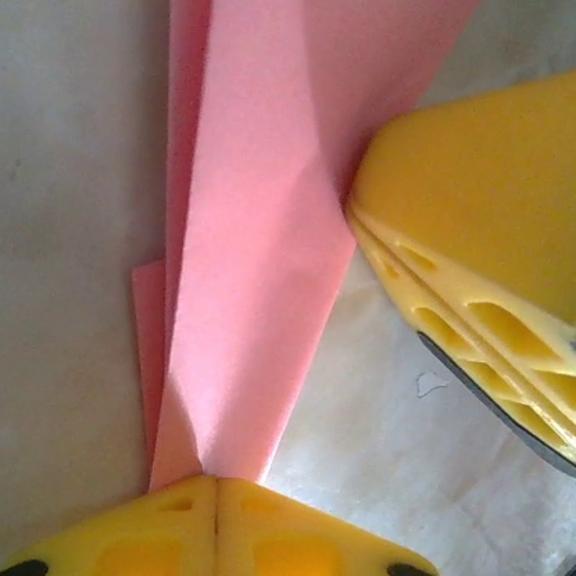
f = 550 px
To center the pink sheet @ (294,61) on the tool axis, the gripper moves 0.009 m right and 0.070 m up.
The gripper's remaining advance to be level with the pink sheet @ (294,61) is 0.005 m.
